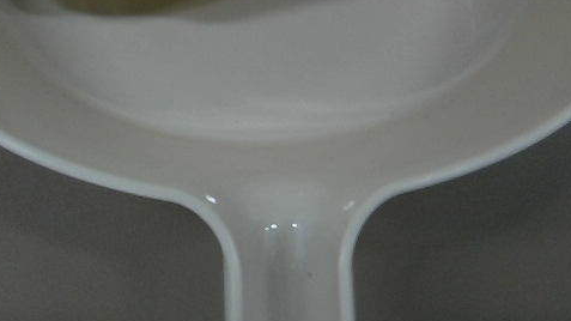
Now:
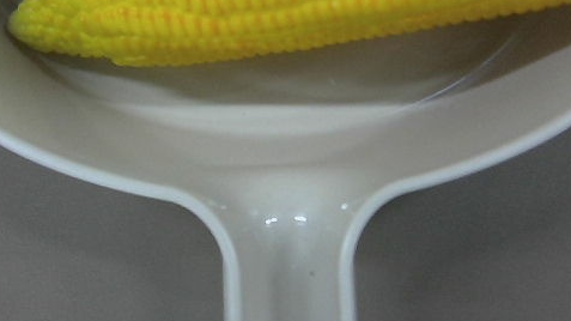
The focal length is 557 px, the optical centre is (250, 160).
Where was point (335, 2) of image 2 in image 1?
moved
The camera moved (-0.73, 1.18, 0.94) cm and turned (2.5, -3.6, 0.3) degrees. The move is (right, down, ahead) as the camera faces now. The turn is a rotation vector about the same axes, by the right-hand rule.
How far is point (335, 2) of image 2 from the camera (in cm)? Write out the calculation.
Match in image 1: it moved, so can't triangulate
Depth by eye ≈ 14.0 cm
